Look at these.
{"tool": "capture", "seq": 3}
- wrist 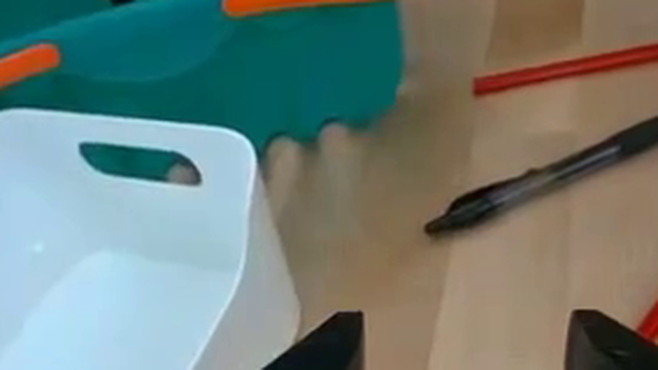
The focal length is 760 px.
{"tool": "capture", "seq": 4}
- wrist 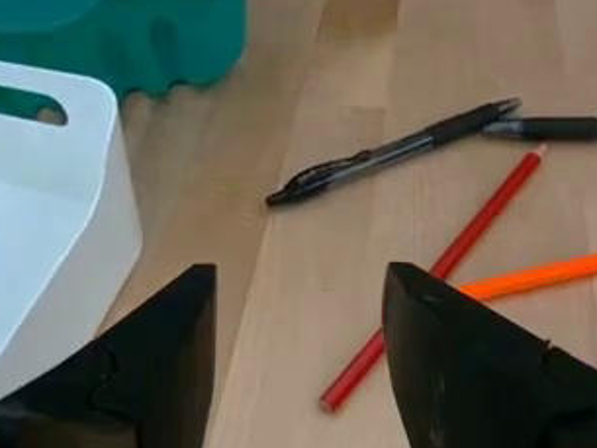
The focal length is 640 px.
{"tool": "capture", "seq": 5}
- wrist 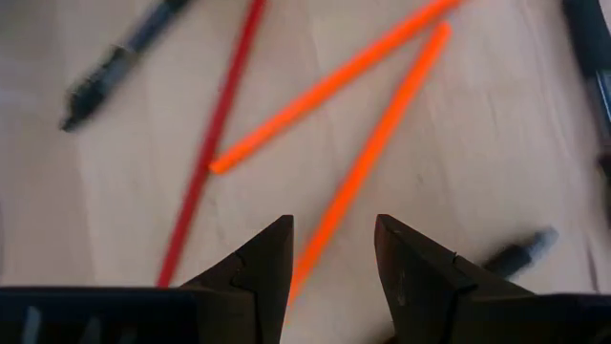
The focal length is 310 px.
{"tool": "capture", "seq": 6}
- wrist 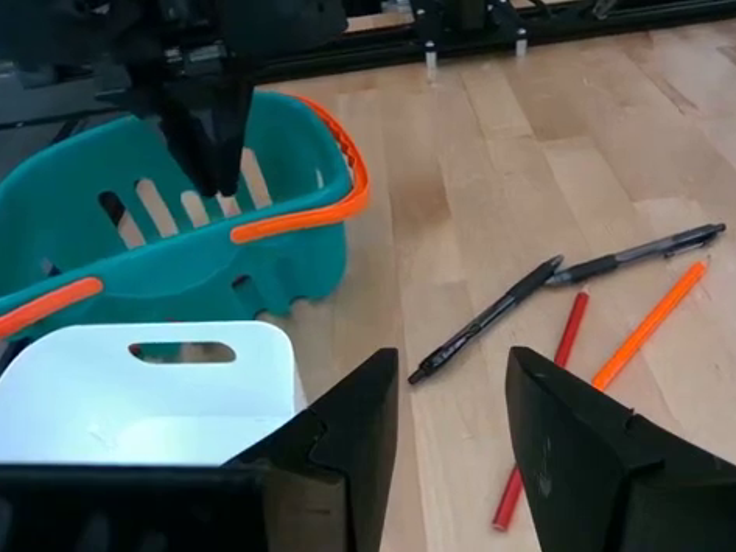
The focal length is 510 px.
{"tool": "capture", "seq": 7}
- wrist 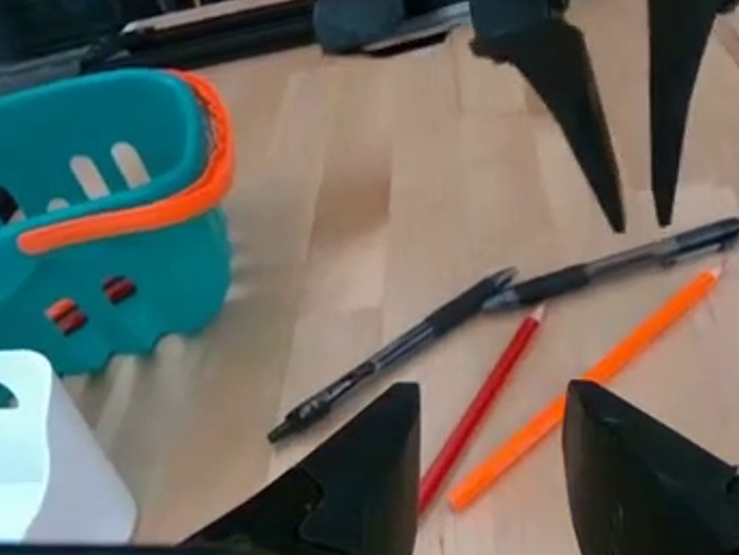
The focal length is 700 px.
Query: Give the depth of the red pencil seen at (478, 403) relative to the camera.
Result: The photo places the red pencil seen at (478, 403) at a depth of 29.1 centimetres.
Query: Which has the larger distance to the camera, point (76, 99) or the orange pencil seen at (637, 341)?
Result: Measured from the camera, the farther of point (76, 99) and the orange pencil seen at (637, 341) is point (76, 99).
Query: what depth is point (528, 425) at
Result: Seen from the camera, point (528, 425) lies at a depth of 27.8 centimetres.
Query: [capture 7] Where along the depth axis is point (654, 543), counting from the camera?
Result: The depth at point (654, 543) is 7.0 centimetres.
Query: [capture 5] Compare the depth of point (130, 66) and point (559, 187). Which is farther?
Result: Comparing how far point (130, 66) and point (559, 187) are from the camera, the farther is point (130, 66).
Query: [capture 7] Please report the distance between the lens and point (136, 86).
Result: The distance from the camera to point (136, 86) is 42.2 centimetres.
